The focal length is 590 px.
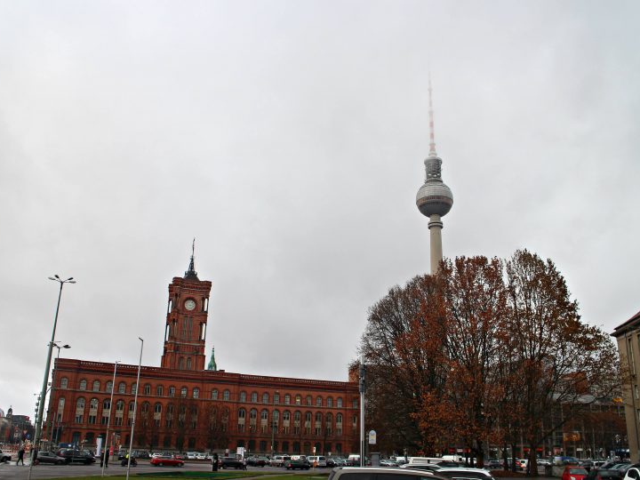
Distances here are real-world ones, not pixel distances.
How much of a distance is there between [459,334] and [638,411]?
106ft

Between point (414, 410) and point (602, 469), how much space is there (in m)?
18.0

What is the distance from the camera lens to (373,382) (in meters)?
56.3

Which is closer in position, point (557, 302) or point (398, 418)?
point (557, 302)

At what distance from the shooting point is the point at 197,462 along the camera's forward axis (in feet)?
262

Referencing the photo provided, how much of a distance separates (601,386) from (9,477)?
35.5m

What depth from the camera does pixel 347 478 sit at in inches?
469

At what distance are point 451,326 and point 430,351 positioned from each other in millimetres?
2459

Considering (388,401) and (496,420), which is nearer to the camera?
(496,420)

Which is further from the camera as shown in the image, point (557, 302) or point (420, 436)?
point (420, 436)

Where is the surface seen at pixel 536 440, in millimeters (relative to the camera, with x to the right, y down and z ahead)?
(14720, 13637, 39565)

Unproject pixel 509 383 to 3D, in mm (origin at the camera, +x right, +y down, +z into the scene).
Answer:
(11987, 9073, 36781)

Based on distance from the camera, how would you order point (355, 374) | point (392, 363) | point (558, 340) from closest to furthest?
point (558, 340)
point (392, 363)
point (355, 374)

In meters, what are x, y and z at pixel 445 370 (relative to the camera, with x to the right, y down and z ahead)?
(8.63, 8.94, 40.04)

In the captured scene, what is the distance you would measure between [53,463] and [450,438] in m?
38.3

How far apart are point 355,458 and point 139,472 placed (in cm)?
3146

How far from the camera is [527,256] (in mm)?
40016

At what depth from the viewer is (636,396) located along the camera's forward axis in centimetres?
5993

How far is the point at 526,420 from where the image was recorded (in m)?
37.8

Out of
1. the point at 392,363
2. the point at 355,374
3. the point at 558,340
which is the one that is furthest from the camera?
the point at 355,374

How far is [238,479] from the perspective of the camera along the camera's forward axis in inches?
1396

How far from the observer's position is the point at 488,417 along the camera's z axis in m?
37.1

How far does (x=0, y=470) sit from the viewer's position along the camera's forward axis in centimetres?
4066
